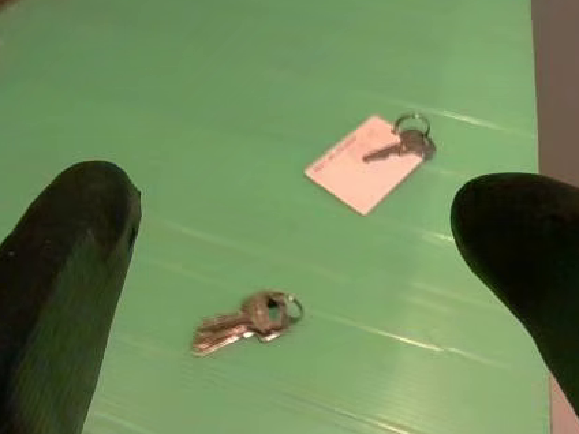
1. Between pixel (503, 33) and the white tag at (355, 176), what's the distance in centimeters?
Around 25.3 cm
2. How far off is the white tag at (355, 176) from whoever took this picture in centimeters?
Around 36.1 cm
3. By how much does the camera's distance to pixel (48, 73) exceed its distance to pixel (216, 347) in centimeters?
Around 13.1 cm
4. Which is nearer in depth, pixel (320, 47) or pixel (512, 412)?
Pixel (512, 412)
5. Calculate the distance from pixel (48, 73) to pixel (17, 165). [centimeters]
Around 10.2 cm
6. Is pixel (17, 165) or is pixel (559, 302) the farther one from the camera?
Pixel (17, 165)
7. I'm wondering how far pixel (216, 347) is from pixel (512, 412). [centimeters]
Around 14.3 cm
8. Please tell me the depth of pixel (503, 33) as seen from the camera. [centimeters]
Around 50.3 cm
